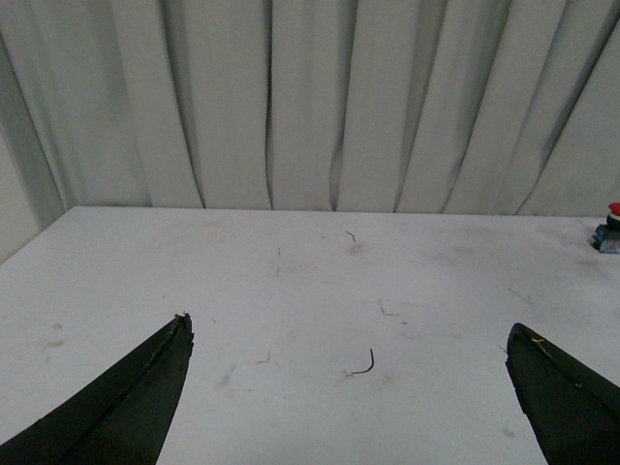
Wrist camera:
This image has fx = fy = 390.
**Distance from camera to point (242,107) minus distance to point (134,333): what is it?**
Around 5.5 inches deeper.

**Estimate the camera's range to point (586,407).**
I'd estimate 2.9 inches.

**How far away from the viewer does point (282,440) sit?**
Depth: 13.2 inches.

**I'm trying to tell which is farther from the camera, point (346,406) or point (411,46).**
Point (411,46) is the more distant one.

**From where this photo was taken, how far away is point (494,147)?**
24.2 inches or so.

